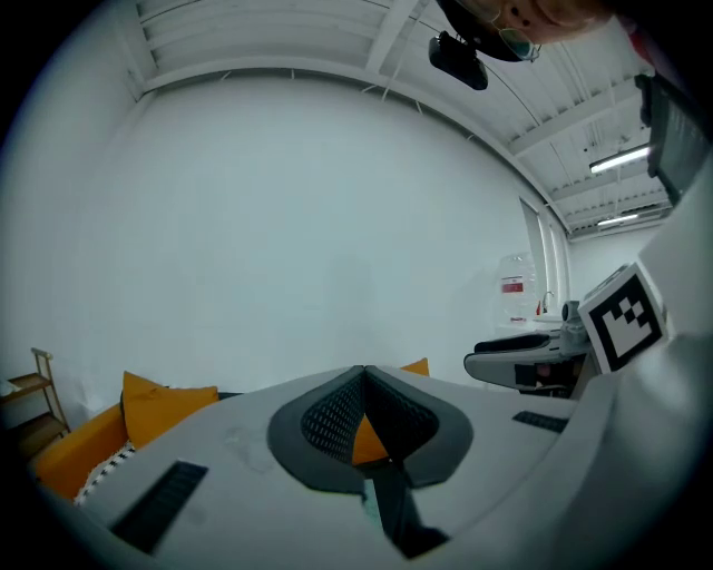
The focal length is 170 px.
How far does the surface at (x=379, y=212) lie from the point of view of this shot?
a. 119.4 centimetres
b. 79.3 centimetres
b. 79.3 centimetres
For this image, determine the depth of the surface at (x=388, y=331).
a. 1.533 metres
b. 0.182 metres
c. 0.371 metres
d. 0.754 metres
d. 0.754 metres
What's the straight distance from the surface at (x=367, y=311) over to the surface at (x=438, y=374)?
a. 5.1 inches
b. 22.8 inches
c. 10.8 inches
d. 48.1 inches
b. 22.8 inches
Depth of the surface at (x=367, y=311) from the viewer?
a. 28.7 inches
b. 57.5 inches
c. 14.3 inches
a. 28.7 inches
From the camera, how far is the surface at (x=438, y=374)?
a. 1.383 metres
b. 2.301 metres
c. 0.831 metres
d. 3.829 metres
c. 0.831 metres
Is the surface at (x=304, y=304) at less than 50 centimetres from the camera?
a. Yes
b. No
b. No
